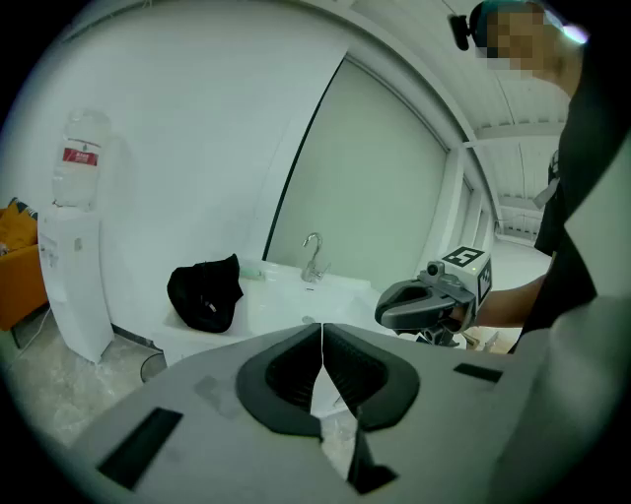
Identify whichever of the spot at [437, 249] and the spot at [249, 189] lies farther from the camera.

the spot at [437, 249]

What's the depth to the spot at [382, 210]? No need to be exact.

approximately 109 centimetres

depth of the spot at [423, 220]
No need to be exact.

approximately 132 centimetres

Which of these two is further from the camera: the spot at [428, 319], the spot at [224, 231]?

the spot at [224, 231]

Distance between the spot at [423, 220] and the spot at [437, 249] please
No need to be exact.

approximately 33 centimetres

